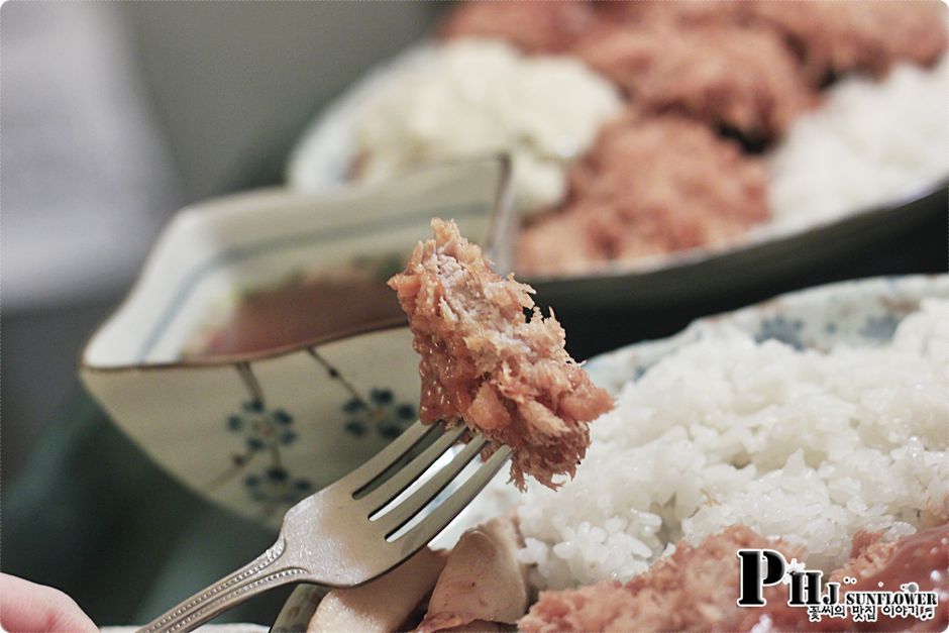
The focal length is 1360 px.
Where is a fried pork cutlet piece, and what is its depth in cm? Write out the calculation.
Pixel: (496, 358)
Edge pixels: (417, 247), (574, 469)
Span in the image = sqrt((574 - 417)**2 + (469 - 247)**2) = 272 px
True span ~ 4.7 cm
Distance from the camera = focal length * true span / span in the image = 1360 * 4.7 / 272 = 23.5 cm
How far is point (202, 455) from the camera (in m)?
0.315
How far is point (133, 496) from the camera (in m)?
0.378
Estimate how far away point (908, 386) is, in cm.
26.4
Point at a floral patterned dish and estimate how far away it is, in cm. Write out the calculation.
Pixel: (292, 385)
Edge pixels: (146, 451), (501, 157)
Span in the image = sqrt((501 - 146)**2 + (451 - 157)**2) = 461 px
True span ~ 10.6 cm
Distance from the camera = focal length * true span / span in the image = 1360 * 10.6 / 461 = 31.3 cm
